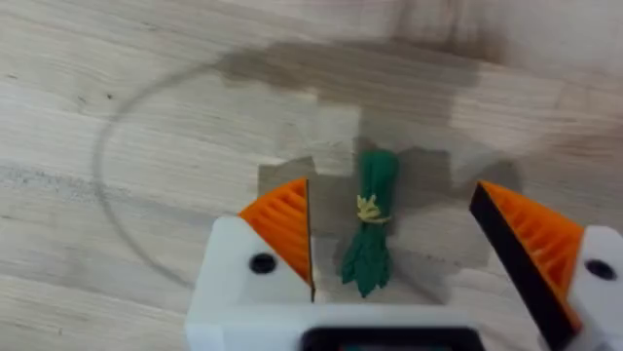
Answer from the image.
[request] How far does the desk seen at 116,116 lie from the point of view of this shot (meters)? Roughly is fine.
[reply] about 0.25 m
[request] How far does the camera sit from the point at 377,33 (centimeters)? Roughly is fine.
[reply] about 23 cm
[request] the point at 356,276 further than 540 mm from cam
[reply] nope
